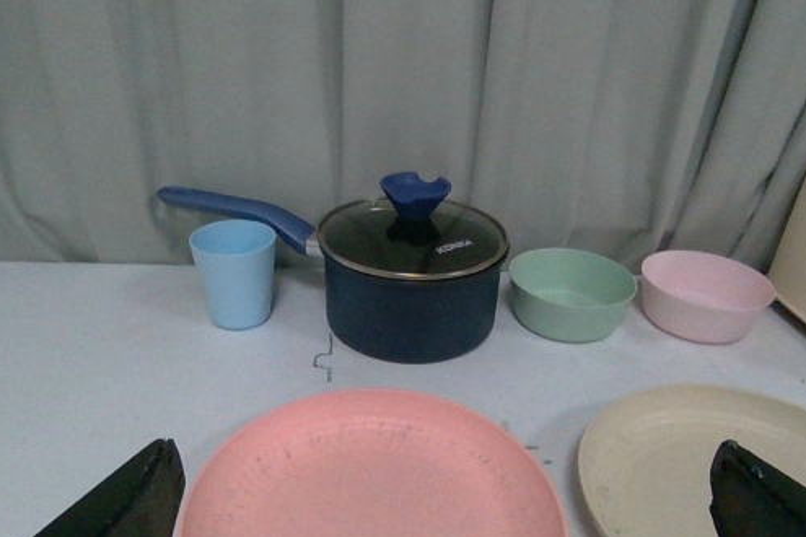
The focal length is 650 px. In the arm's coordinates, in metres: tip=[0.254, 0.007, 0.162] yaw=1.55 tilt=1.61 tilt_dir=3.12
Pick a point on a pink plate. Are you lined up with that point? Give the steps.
Pink plate: at (375, 534)
Going straight down, the gripper lands: below the picture
Error right in the picture ≈ 0.003 m
Error up in the picture ≈ 0.217 m
Picture right, in the arm's axes = (cos(yaw), sin(yaw)) = (cos(1.55), sin(1.55)) = (0.021, 1.000)
Picture up, in the arm's axes = (-sin(yaw), cos(yaw)) = (-1.000, 0.021)
Move = error right × picture right + error up × picture up = 0.003 × (0.021, 1.000) + 0.217 × (-1.000, 0.021) = (-0.217, 0.008) m
Target = tip + move = (0.254, 0.007) + (-0.217, 0.008) = (0.037, 0.015) m
Length of the move = √((-0.217)² + 0.008²) = 0.217 m
Lined up (within 0.02 m)? 0.217 ≥ 0.02, so no
